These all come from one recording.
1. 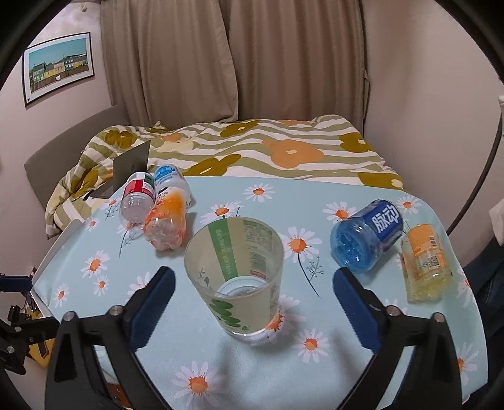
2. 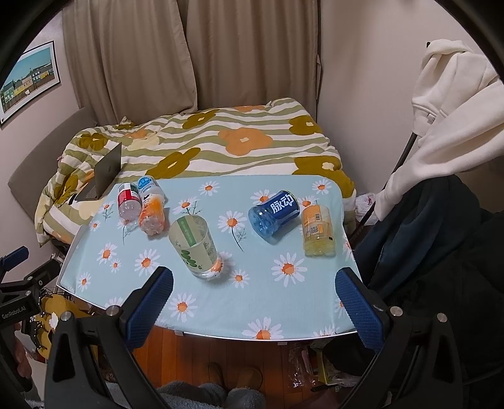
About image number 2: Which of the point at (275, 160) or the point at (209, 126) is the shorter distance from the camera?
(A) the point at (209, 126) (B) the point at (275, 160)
(B) the point at (275, 160)
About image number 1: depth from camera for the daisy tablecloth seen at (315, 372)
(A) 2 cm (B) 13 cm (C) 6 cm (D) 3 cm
(B) 13 cm
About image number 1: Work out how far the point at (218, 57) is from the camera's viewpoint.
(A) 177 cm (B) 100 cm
(B) 100 cm
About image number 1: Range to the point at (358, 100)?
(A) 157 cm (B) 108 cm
(B) 108 cm
